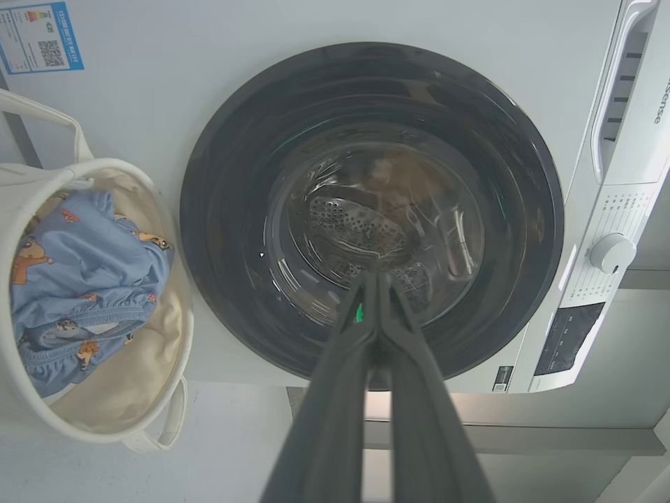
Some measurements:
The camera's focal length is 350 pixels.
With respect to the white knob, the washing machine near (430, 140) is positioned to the left in the frame.
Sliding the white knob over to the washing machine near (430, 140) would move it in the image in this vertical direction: up.
